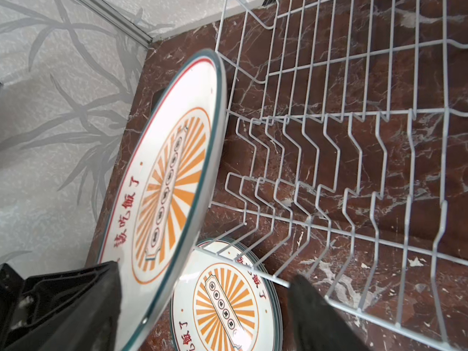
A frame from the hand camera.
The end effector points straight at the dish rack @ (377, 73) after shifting 25 cm to the right and 1 cm up.
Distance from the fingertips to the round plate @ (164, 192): 10 cm.
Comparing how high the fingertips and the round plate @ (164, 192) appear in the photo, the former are lower.
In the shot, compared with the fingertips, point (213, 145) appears higher.
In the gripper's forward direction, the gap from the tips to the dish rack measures 29 cm.
